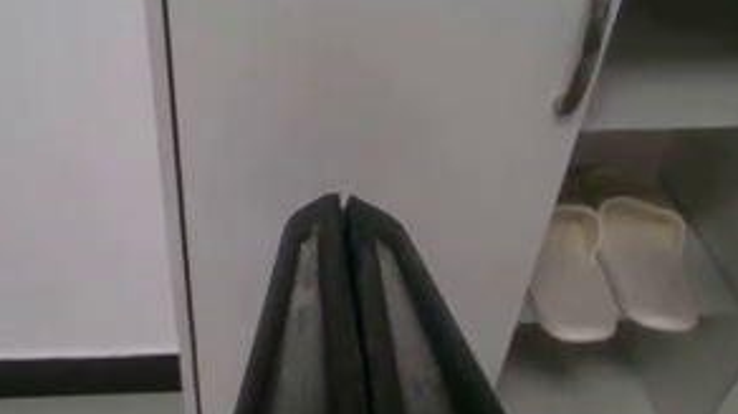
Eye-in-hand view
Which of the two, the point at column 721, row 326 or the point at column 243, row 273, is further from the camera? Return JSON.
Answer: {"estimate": "point at column 721, row 326"}
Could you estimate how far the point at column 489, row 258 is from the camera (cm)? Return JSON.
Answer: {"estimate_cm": 58.1}
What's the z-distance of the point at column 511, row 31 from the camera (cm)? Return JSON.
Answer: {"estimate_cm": 46.2}
